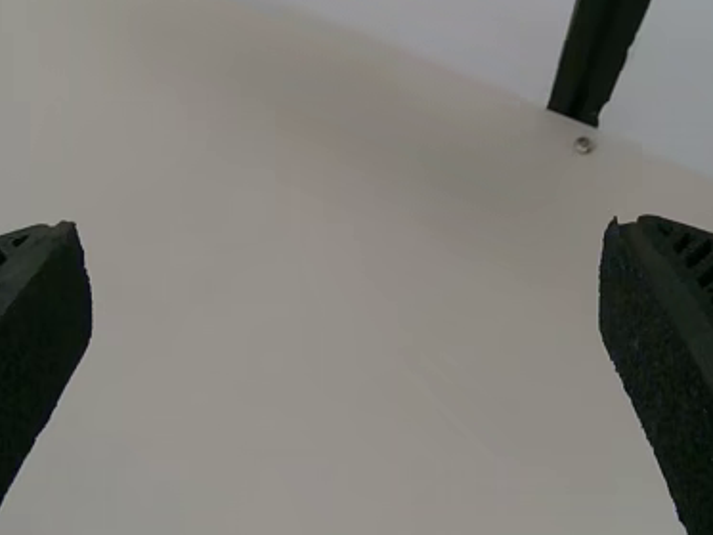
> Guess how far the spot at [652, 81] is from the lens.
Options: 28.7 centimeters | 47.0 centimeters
47.0 centimeters
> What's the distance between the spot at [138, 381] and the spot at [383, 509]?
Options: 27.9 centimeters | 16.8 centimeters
16.8 centimeters
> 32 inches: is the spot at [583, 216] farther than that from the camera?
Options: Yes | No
No
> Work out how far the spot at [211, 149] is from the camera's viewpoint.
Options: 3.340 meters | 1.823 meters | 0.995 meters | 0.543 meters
0.543 meters
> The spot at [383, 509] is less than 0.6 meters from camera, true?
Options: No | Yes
Yes
